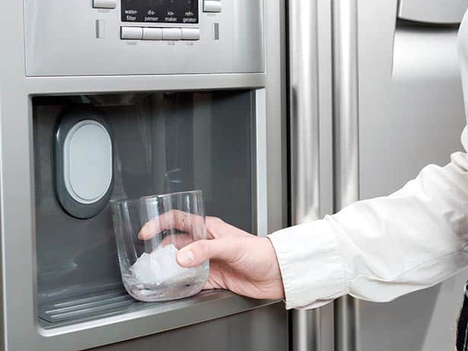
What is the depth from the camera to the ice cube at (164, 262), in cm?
87.9
